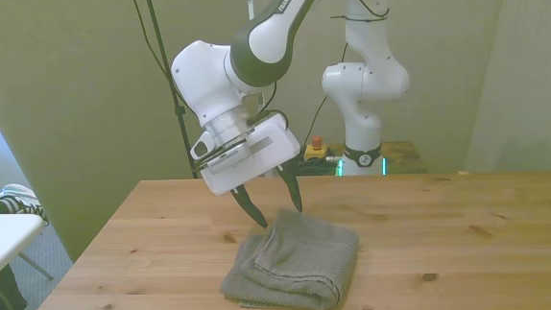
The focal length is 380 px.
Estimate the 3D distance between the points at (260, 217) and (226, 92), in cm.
24.6
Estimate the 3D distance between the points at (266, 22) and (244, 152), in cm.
22.0
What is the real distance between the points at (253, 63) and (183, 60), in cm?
13.0
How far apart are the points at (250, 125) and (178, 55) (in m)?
0.164
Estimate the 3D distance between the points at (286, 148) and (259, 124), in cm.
6.7
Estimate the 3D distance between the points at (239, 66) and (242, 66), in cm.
0.5
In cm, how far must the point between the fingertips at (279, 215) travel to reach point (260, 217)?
4.1
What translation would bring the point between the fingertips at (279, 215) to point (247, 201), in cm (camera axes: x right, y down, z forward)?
-6.3, -2.8, -0.6
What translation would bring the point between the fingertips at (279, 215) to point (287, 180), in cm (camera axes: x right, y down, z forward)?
1.7, -6.5, -4.6
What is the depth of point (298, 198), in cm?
72.6
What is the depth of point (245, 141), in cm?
68.3
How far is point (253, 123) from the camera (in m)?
0.681
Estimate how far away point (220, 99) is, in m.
0.655
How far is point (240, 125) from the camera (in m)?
0.667
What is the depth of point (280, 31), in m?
0.612
